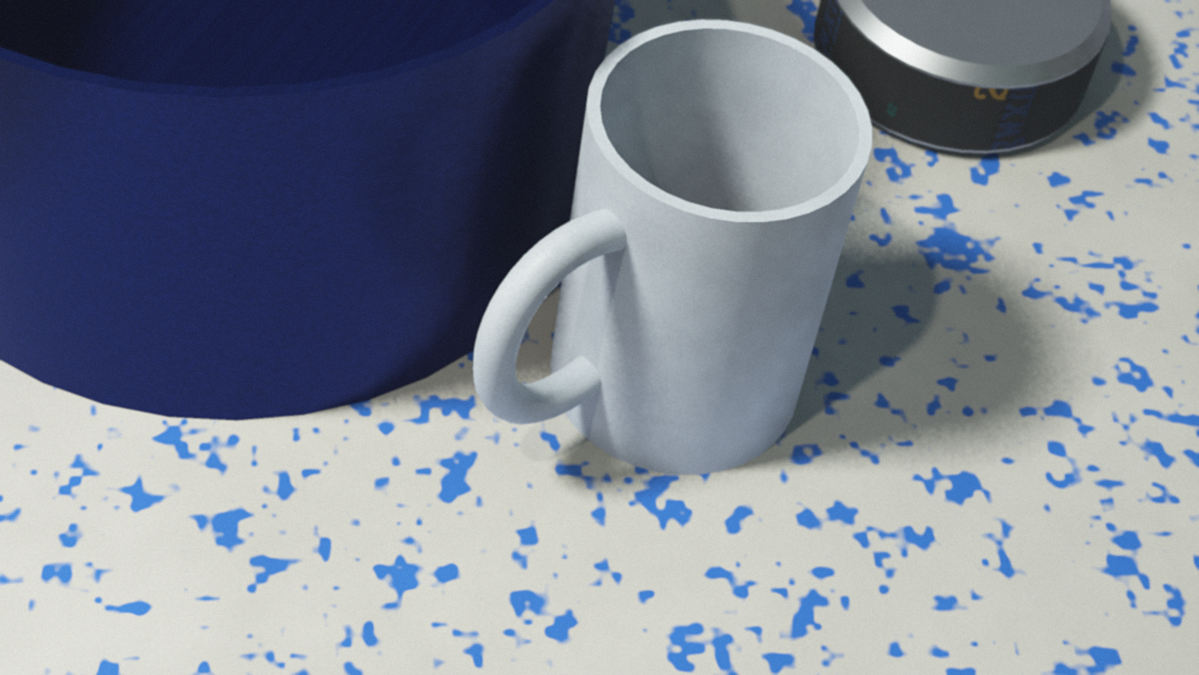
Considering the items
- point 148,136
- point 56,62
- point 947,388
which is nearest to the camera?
point 148,136

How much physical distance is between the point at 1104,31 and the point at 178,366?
28.8 centimetres

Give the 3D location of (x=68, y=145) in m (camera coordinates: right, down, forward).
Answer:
(-0.115, -0.042, 0.444)

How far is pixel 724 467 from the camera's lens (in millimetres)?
525

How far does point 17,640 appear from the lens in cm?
47.3

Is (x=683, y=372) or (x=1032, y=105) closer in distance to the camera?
(x=683, y=372)

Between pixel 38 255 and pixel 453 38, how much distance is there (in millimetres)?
175

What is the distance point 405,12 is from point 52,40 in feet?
0.339

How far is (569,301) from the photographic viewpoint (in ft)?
1.662

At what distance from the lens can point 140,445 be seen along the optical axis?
0.511 m

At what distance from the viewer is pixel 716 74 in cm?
50.3

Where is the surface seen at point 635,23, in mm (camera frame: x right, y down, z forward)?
(11, -97, 632)

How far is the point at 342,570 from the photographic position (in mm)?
494

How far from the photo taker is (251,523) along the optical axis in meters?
0.500

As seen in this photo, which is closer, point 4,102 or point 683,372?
point 4,102

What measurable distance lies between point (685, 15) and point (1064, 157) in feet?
0.405

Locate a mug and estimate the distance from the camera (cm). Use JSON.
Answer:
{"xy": [678, 277], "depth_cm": 46.8}

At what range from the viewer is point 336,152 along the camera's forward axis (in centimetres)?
45.1
